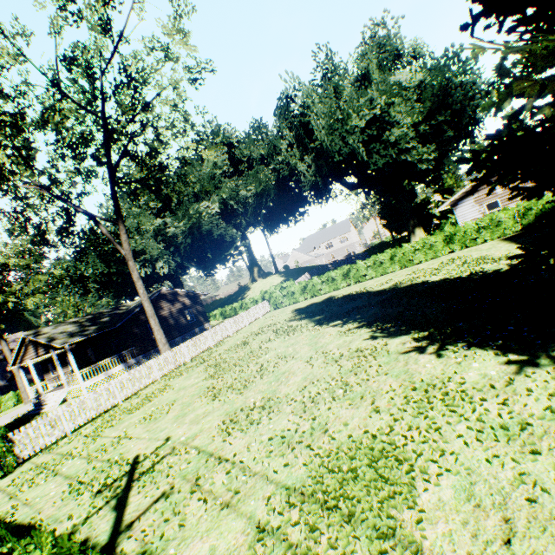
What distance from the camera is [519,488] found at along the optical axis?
3.25m

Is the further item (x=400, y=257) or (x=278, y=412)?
(x=400, y=257)

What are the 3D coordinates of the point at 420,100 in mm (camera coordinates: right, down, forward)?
(14402, -17904, 28016)

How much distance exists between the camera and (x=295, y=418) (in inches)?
263

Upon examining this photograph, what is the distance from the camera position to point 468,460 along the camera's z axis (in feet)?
12.7

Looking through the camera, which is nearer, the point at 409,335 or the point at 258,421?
the point at 258,421

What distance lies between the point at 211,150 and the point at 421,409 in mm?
19774

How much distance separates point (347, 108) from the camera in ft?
83.7

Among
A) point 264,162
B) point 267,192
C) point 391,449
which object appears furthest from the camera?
point 264,162

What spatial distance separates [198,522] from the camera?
4645mm

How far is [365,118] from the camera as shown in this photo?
24.9 metres

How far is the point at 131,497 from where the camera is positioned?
6.10 m

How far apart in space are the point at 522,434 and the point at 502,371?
1.81 meters

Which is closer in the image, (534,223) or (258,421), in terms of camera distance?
(258,421)

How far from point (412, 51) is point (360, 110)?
688 inches

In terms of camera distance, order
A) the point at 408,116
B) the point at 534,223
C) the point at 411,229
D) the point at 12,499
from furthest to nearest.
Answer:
the point at 411,229
the point at 408,116
the point at 534,223
the point at 12,499

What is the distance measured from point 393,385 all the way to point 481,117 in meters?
35.7

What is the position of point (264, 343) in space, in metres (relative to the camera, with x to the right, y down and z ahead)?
(-0.77, 3.81, 15.94)

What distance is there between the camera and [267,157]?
49906 mm

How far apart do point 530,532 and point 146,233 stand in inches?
1540

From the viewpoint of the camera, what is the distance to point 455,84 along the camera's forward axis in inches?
990

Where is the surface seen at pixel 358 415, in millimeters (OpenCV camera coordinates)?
(1702, 2903, 5824)

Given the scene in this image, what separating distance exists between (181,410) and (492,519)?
31.6 feet
